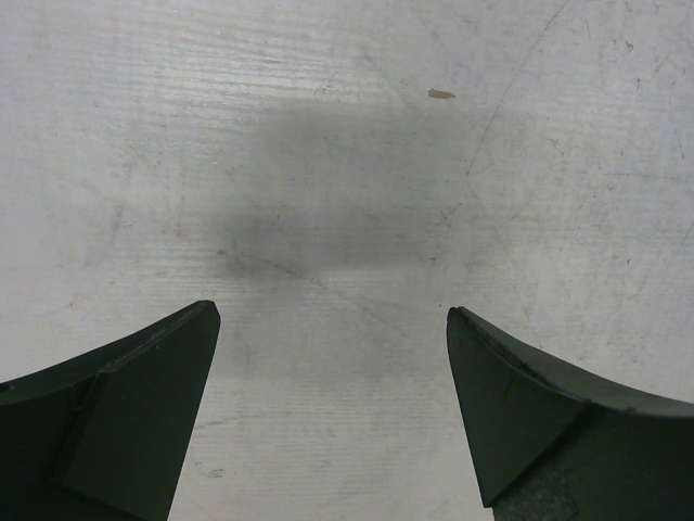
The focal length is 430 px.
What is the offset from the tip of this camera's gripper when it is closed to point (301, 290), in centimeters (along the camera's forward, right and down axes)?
(6.3, -1.6, -0.5)

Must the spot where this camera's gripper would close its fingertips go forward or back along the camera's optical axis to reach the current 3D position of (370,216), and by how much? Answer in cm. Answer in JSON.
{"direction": "forward", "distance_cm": 5.5}

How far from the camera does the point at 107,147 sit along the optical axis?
0.594ft

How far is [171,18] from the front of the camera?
16.9 cm

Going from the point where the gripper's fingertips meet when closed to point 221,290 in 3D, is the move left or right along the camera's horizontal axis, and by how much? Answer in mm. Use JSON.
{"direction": "left", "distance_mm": 55}

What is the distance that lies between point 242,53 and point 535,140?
139 millimetres

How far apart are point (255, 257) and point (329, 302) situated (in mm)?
43

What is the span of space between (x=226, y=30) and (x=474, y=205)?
135 mm

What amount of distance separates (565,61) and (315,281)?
15.5 cm

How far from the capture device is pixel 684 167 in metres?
0.216

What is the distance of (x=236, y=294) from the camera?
0.209 meters

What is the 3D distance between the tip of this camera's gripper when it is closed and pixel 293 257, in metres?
0.064

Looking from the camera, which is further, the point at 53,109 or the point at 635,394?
the point at 53,109

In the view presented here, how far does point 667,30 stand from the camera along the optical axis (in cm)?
19.4

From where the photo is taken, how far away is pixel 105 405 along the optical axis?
0.082 metres

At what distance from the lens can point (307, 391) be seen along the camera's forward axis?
9.11 inches

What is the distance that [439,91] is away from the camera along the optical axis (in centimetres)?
19.0

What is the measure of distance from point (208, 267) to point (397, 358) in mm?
109

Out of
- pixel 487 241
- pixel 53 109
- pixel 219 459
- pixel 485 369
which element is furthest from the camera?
pixel 219 459

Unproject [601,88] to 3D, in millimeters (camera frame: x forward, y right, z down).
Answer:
(199, 121, -83)

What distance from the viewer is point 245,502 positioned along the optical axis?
25.1 cm

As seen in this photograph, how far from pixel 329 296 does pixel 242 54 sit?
0.380 ft

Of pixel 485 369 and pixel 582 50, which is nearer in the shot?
pixel 485 369

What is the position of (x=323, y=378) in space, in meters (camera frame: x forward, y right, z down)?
(0.230, -0.011, 0.061)

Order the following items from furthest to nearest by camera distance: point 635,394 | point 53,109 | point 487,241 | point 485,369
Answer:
1. point 487,241
2. point 53,109
3. point 485,369
4. point 635,394

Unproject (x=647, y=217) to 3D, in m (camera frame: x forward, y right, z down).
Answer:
(0.223, 0.160, -0.025)

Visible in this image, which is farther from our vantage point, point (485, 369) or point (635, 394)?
point (485, 369)
